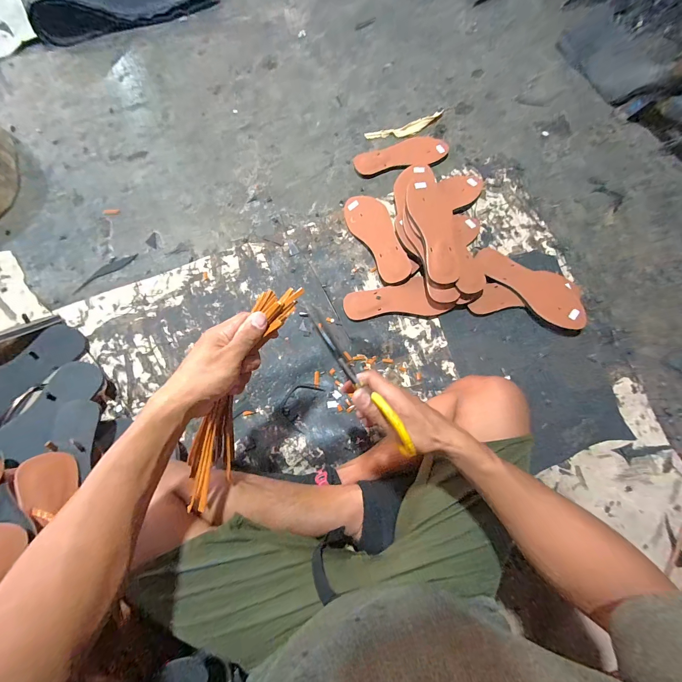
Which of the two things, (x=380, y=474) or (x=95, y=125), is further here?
(x=95, y=125)

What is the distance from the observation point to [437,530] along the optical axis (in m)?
0.436

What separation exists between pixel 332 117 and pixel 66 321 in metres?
0.821

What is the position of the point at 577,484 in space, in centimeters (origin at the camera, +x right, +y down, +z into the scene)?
(45.6, 27.6, 58.9)

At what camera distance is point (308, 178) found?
0.773 m

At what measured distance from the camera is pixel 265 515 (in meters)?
0.443

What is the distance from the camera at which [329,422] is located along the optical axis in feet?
1.969

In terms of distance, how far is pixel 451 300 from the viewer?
0.641 metres

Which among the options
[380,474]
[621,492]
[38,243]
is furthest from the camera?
[38,243]

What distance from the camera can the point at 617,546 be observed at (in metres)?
0.301

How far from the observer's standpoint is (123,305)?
657 millimetres

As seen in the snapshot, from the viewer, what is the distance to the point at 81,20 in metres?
0.857

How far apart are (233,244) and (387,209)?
0.374 m

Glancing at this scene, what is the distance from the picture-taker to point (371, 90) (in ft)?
2.890

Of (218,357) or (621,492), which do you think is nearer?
(218,357)

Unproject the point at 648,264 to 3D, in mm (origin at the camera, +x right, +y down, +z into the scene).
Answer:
(783, -196, 777)

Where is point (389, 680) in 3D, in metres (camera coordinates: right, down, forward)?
(0.036, 0.254, 0.228)

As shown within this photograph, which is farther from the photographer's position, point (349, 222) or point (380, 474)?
point (349, 222)

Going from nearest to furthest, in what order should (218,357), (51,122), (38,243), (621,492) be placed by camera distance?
(218,357)
(621,492)
(38,243)
(51,122)

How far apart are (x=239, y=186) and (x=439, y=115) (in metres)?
0.558

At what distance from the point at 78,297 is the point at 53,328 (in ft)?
0.274

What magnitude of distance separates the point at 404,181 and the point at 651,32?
3.066ft

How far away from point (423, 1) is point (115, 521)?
4.903 ft
